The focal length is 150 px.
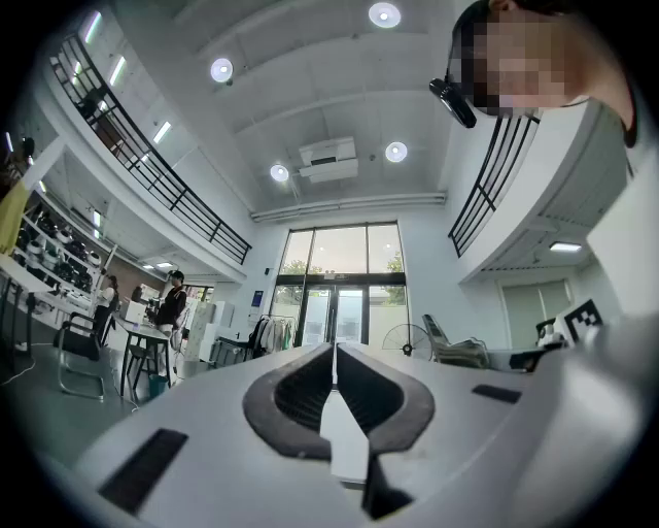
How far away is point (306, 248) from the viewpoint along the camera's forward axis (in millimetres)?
4624

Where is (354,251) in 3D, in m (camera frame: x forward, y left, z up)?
(4.183, -0.648, 0.365)

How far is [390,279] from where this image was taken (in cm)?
351.5

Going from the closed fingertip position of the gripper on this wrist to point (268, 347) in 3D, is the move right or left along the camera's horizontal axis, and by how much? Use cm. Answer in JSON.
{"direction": "left", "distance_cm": 133.7}

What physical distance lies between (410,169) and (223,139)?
5.595m

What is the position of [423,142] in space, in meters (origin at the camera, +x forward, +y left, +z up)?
(3.204, -2.516, 3.306)

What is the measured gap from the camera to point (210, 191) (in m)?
3.331

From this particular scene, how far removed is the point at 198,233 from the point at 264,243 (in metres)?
2.094

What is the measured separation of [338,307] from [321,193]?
147.06 inches

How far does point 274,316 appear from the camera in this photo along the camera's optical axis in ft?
12.132

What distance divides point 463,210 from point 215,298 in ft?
23.398

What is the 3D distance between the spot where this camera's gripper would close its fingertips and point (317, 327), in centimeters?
368.5

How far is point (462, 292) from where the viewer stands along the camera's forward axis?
2771mm

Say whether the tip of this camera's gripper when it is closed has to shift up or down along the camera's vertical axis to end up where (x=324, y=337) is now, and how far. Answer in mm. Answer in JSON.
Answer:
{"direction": "down", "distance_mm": 1616}

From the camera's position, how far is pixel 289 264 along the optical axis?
4.488m

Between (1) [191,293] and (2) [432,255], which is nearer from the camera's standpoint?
(2) [432,255]

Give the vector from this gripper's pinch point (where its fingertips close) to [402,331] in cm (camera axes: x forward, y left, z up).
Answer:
(286.0, -149.5, -136.5)

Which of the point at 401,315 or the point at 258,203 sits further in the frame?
the point at 258,203

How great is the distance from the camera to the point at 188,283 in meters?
4.834

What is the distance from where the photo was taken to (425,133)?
2989mm

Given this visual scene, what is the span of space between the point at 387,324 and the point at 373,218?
2881mm

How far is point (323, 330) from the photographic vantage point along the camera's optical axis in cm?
343.0

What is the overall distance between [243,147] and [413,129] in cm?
491.3

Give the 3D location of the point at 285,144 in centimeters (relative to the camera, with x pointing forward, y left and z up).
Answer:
(380.4, 132.4, 351.0)
